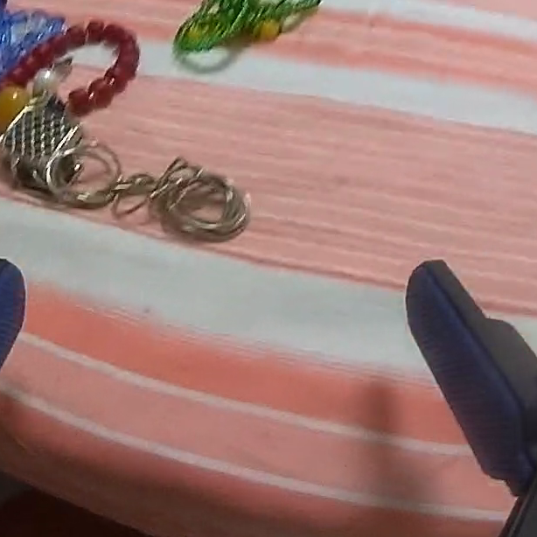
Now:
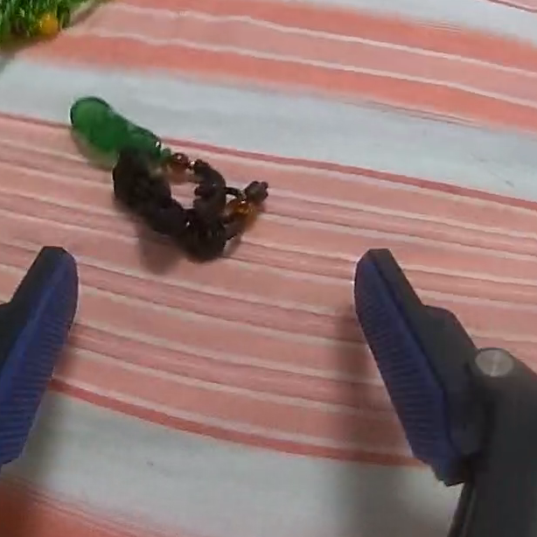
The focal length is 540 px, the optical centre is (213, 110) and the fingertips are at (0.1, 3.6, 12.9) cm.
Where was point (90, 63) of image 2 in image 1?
[309, 59]
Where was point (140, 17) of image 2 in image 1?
[338, 30]
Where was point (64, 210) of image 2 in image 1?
[325, 157]
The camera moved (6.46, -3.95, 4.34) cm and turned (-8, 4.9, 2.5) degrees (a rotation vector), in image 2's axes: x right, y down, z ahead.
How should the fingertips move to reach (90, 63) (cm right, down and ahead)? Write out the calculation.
In image 1: (309, 59)
Lens distortion: small
Without the rotation = (309, 59) rotated by (8, -4.9, -2.5) degrees = (260, -21)
Shift in x = 260 - 90 = 170 px
Pixels from centre = 260 - 213 = 47 px
Depth = (focal length * move right - pixels from centre * move ahead) / shift = (540 * 6.46 - 47 * 4.34) / 170 = (3488.4 - 203.98) / 170 = 3284.42 / 170 = 19.3 cm
Right of the camera = (x - centre x) * depth / focal length = (90 - 213) * 19.3 / 540 = -4.4 cm
Down from the camera = (y - centre y) * depth / focal length = (63 - 110) * 19.3 / 540 = -1.7 cm
Offset = (right, down, depth) - fingertips = (-4.4, -1.7, 19.3) - (0.1, 3.6, 12.9) = (-4.5, -5.3, 6.4) cm
Between the fingers? no
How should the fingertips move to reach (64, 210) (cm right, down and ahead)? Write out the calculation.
In image 1: (325, 157)
Lens distortion: small
Without the rotation = (325, 157) rotated by (8, -4.9, -2.5) degrees = (278, 77)
Shift in x = 278 - 64 = 214 px
Pixels from centre = 278 - 213 = 65 px
Depth = (focal length * move right - pixels from centre * move ahead) / shift = (540 * 6.46 - 65 * 4.34) / 214 = (3488.4 - 282.1) / 214 = 3206.3 / 214 = 15.0 cm
Right of the camera: about -4.3 cm
Down from the camera: about 2.9 cm
Offset = (right, down, depth) - fingertips = (-4.3, 2.9, 15.0) - (0.1, 3.6, 12.9) = (-4.4, -0.7, 2.1) cm
Between the fingers? no
